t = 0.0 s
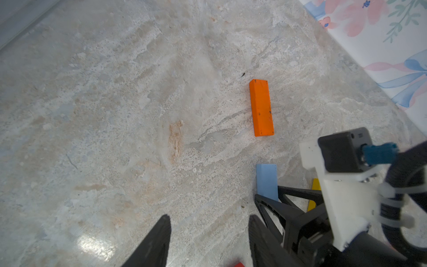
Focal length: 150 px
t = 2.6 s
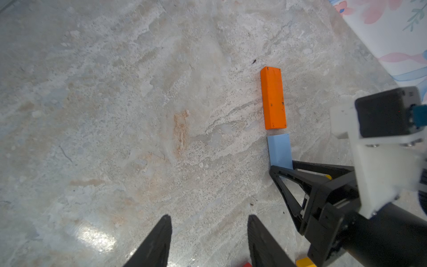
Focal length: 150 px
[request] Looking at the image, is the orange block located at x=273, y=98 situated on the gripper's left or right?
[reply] right
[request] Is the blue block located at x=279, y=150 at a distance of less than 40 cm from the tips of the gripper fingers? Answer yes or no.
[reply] yes
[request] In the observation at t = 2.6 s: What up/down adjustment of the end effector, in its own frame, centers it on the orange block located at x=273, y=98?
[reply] up: 3.4 cm
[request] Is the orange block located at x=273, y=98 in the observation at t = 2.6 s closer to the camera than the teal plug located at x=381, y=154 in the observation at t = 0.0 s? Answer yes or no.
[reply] no
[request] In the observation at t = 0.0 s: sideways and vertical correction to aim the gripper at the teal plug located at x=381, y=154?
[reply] right: 12.5 cm, up: 2.8 cm
